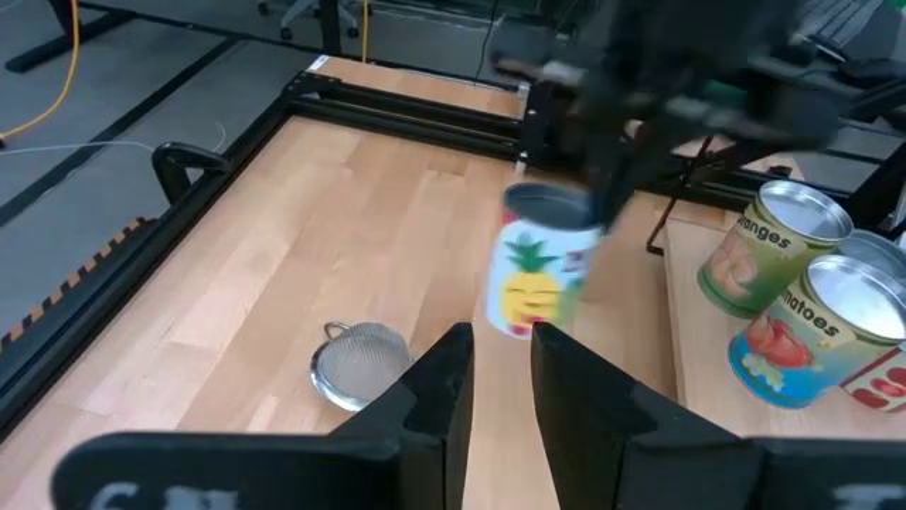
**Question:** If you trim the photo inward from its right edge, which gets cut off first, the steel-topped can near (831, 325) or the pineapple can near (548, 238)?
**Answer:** the steel-topped can

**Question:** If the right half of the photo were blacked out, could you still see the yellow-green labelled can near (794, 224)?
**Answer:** no

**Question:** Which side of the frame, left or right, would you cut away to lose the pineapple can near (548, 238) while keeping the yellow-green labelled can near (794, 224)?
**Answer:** left

